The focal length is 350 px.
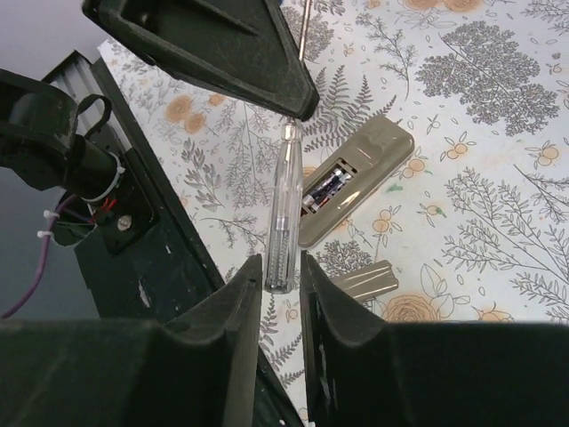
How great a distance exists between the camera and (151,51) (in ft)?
0.463

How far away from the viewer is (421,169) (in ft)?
0.953

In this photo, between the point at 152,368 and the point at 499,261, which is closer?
the point at 152,368

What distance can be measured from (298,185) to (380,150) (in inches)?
6.64

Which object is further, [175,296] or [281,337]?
[175,296]

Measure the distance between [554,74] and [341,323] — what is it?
0.317 m

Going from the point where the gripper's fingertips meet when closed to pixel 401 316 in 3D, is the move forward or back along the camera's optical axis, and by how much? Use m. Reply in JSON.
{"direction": "forward", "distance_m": 0.107}

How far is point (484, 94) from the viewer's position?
0.294 meters

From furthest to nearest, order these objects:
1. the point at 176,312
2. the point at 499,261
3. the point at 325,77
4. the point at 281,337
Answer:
the point at 325,77
the point at 281,337
the point at 499,261
the point at 176,312

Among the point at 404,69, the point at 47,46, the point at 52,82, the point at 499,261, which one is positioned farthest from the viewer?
the point at 52,82

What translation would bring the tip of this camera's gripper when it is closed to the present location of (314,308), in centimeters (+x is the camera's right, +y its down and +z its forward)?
(1.0, 0.7, -4.9)

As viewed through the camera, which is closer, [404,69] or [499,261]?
[499,261]

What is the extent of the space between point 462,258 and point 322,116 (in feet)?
0.607

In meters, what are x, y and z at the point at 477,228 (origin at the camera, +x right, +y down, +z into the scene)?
(0.144, 0.008, 0.258)

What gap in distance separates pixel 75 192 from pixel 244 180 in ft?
0.646

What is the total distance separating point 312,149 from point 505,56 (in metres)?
0.185

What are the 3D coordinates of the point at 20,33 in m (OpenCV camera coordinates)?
(-0.396, -0.276, 0.519)

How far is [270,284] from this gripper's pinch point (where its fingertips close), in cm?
1.2

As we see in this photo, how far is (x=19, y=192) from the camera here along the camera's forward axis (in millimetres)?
500

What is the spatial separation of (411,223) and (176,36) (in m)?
0.214

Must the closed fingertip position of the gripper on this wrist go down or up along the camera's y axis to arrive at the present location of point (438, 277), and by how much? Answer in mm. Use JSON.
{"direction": "down", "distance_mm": 25}

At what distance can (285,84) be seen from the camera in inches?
5.40

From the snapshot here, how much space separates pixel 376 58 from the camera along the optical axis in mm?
350

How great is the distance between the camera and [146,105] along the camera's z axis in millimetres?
462

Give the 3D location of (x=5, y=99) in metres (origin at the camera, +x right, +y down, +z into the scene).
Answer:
(-0.246, -0.104, 0.304)

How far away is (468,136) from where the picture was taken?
286 mm

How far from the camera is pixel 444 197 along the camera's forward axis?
27.6 centimetres
